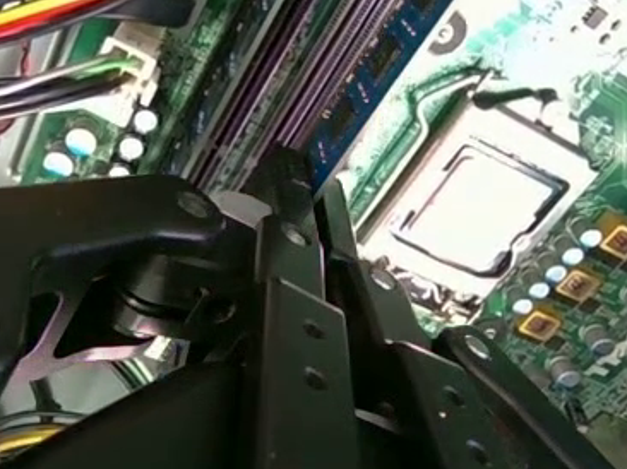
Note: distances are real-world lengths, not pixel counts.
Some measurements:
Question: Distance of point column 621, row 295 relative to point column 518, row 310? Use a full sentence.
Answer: Measured point to point, point column 518, row 310 and point column 621, row 295 are 3.6 centimeters apart.

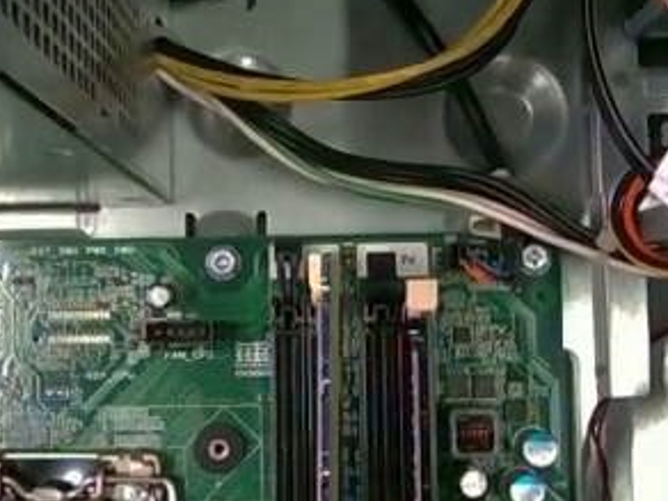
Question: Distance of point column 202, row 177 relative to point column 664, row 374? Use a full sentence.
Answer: Measured point to point, point column 664, row 374 and point column 202, row 177 are 12.3 centimeters apart.

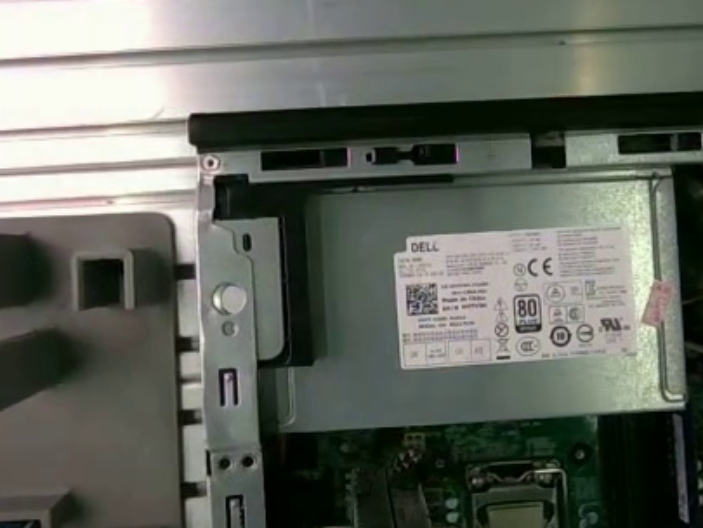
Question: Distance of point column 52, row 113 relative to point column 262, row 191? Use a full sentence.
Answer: Measured point to point, point column 262, row 191 and point column 52, row 113 are 22.2 centimeters apart.

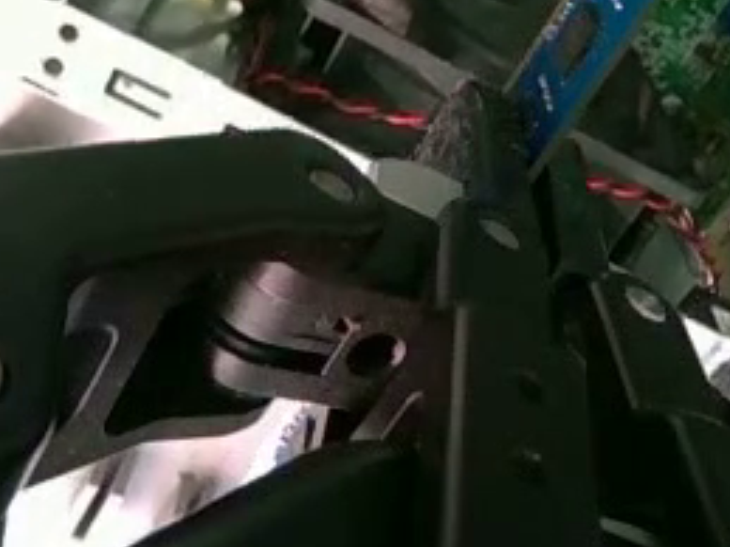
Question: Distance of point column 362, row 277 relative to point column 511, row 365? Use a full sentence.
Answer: Measured point to point, point column 511, row 365 and point column 362, row 277 are 2.2 centimeters apart.

